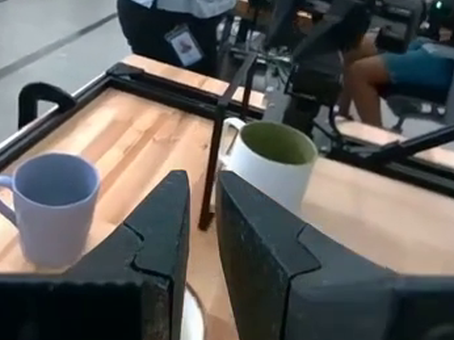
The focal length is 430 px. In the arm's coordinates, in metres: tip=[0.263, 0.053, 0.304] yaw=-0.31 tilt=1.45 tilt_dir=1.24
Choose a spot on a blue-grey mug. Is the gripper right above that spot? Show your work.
Blue-grey mug: pixel (53, 183)
Going straight down, the gripper lands: below the picture
Offset right in the picture ≈ -0.106 m
Offset up in the picture ≈ 0.301 m
Picture right, in the arm's axes = (cos(yaw), sin(yaw)) = (cos(-0.31), sin(-0.31)) = (0.952, -0.305)
Picture up, in the arm's axes = (-sin(yaw), cos(yaw)) = (0.305, 0.952)
Move = offset right * picture right + offset up * picture up = -0.106 * (0.952, -0.305) + 0.301 * (0.305, 0.952) = (-0.009, 0.319) m
New position = tip + move = (0.263, 0.053) + (-0.009, 0.319) = (0.254, 0.372) m
Length of the move = sqrt((-0.009)^2 + 0.319^2) = 0.319 m
Lined up (within 0.02 m)? 0.319 >= 0.02, so no
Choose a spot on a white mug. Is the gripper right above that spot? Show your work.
White mug: pixel (286, 166)
Going straight down, the gripper lands: below the picture
Offset right in the picture ≈ 0.146 m
Offset up in the picture ≈ 0.300 m
Picture right, in the arm's axes = (cos(yaw), sin(yaw)) = (cos(-0.31), sin(-0.31)) = (0.952, -0.305)
Picture up, in the arm's axes = (-sin(yaw), cos(yaw)) = (0.305, 0.952)
Move = offset right * picture right + offset up * picture up = 0.146 * (0.952, -0.305) + 0.300 * (0.305, 0.952) = (0.230, 0.241) m
New position = tip + move = (0.263, 0.053) + (0.230, 0.241) = (0.493, 0.294) m
Length of the move = sqrt(0.230^2 + 0.241^2) = 0.333 m
Lined up (within 0.02 m)? 0.333 >= 0.02, so no
